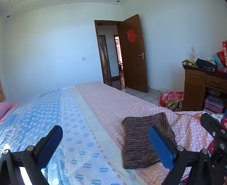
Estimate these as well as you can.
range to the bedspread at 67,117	2.1 ft
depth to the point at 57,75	6.8 ft
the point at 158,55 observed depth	6.4 ft
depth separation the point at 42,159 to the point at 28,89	5.6 ft
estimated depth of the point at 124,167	0.9 ft
